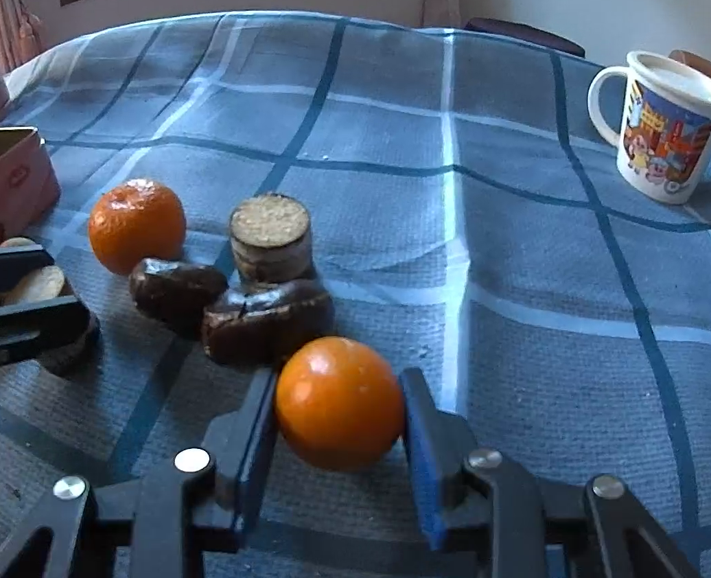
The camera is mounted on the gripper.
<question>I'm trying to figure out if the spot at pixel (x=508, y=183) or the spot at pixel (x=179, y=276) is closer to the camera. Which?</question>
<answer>spot at pixel (x=179, y=276)</answer>
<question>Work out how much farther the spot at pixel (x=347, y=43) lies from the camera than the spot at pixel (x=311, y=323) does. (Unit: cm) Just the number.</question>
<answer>20.8</answer>
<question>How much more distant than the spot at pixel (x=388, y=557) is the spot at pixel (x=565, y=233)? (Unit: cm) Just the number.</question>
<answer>11.5</answer>
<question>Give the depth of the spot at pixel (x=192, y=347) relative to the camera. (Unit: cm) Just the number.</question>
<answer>15.1</answer>
